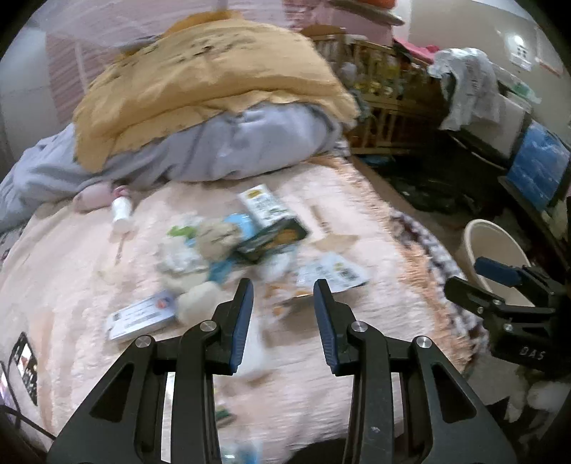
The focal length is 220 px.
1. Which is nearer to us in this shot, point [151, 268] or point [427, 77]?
Point [151, 268].
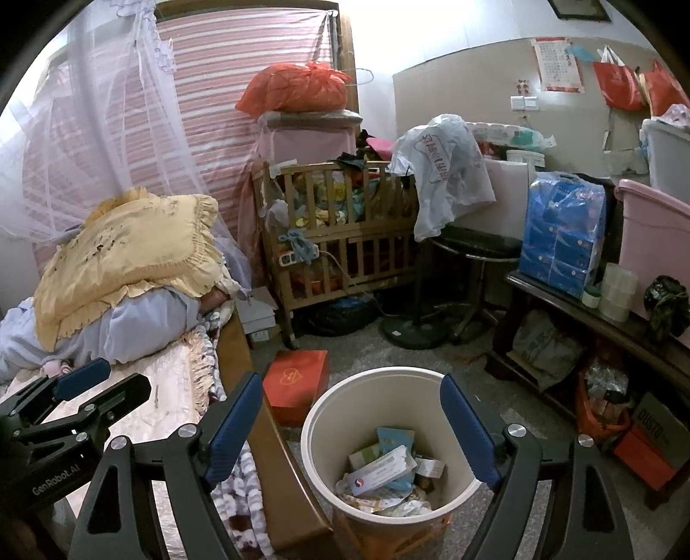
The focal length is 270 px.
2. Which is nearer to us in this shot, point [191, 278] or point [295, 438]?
Point [191, 278].
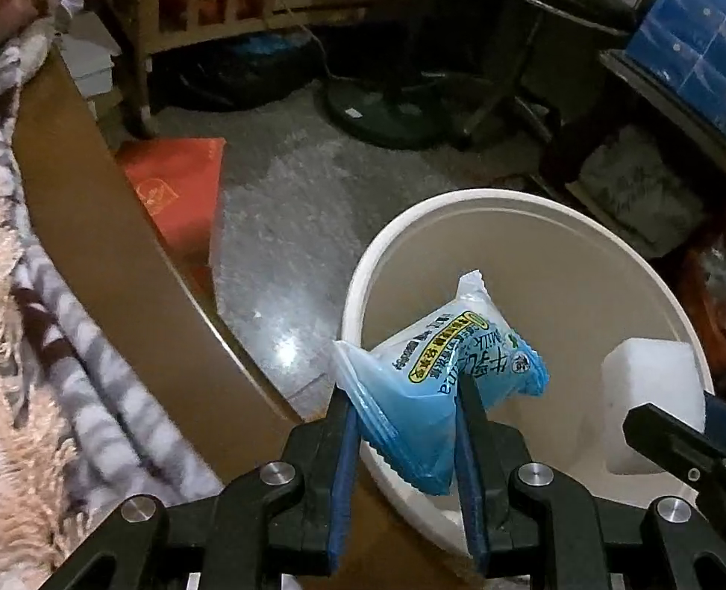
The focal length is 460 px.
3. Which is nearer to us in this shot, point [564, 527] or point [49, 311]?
Point [564, 527].
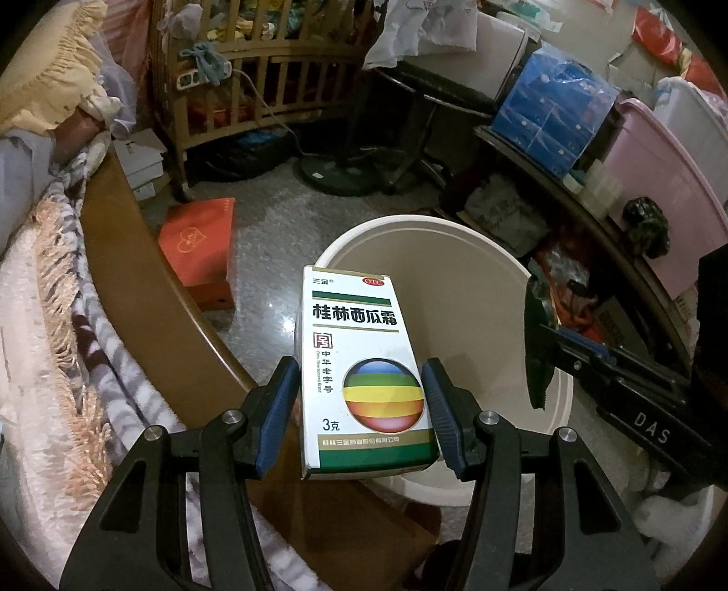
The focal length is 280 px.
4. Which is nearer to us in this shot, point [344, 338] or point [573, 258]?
Point [344, 338].
